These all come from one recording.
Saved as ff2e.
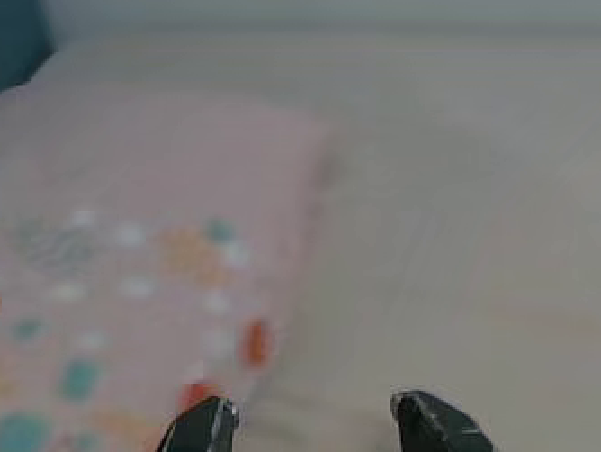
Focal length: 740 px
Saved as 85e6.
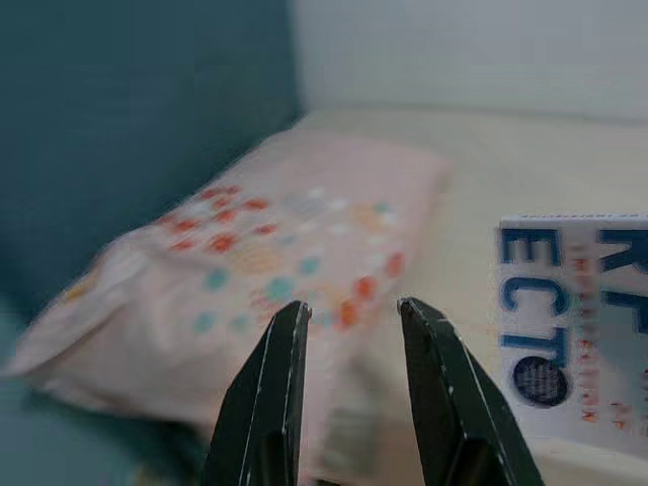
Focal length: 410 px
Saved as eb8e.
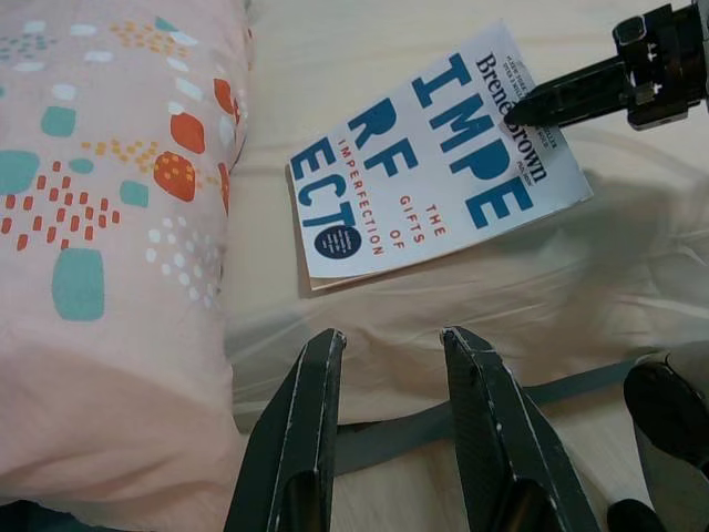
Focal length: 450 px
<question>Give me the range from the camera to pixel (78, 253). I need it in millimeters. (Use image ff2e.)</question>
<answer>486 mm</answer>
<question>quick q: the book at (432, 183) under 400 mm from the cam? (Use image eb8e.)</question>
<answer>yes</answer>
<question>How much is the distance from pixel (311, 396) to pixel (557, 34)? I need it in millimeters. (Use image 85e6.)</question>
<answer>945 mm</answer>
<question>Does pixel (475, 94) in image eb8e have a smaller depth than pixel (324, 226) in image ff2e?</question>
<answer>yes</answer>
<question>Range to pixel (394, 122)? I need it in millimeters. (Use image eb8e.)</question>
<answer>363 mm</answer>
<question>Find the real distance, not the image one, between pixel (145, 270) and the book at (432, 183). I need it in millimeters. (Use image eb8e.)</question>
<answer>207 mm</answer>
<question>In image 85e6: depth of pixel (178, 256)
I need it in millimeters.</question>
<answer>492 mm</answer>
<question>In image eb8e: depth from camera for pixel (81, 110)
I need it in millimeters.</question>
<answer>279 mm</answer>
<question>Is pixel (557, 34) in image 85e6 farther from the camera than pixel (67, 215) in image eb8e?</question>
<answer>yes</answer>
